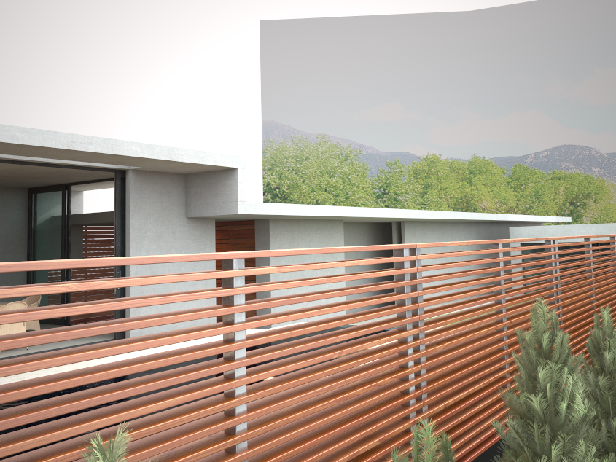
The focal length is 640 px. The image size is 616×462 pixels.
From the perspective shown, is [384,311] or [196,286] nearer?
[384,311]

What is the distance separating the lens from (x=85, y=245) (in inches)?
702

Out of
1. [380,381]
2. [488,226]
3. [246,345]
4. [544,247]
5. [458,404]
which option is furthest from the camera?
[488,226]

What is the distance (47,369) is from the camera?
32.3ft

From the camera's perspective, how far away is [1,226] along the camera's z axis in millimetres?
15520

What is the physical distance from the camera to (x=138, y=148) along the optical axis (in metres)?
10.9

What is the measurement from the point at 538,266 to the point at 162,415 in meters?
24.1

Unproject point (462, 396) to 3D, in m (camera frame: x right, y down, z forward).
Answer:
(1.22, 1.30, 5.18)

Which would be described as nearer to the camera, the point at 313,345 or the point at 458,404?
the point at 313,345

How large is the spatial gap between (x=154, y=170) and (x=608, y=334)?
9411 mm

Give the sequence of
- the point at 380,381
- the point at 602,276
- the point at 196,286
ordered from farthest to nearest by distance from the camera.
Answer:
1. the point at 196,286
2. the point at 602,276
3. the point at 380,381

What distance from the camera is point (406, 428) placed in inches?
174

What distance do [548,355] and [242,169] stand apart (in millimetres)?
9204

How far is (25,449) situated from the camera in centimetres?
228

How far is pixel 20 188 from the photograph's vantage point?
15.9 metres

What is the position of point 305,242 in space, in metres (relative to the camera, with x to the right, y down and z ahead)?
(-0.05, 0.29, 17.09)

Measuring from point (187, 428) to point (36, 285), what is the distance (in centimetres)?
100

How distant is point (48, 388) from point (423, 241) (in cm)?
2089

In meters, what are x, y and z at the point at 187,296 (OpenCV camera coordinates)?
(-0.52, 0.28, 2.87)

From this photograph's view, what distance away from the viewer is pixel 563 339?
172 inches

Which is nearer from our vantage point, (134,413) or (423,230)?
(134,413)

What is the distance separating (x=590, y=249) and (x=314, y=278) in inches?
256

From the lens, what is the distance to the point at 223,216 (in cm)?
1399
